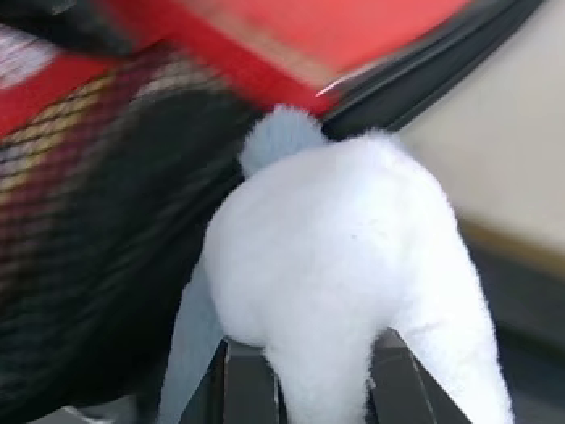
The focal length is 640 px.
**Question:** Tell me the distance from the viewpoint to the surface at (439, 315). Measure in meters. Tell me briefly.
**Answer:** In camera coordinates, the surface at (439, 315) has a depth of 0.093 meters.

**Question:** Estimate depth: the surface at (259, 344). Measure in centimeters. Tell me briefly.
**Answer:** The camera sees the surface at (259, 344) at a depth of 8.0 centimeters.

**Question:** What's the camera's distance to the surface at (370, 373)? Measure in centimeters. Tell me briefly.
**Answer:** Looking through the camera, the surface at (370, 373) is about 7.7 centimeters away.

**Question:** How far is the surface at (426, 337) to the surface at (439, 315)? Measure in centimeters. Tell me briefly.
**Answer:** The 3D distance between the surface at (426, 337) and the surface at (439, 315) comes to 0.4 centimeters.

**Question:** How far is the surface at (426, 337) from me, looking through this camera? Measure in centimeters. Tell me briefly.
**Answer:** The distance between the lens and the surface at (426, 337) is 9.1 centimeters.

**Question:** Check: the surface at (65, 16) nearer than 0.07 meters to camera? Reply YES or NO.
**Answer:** NO

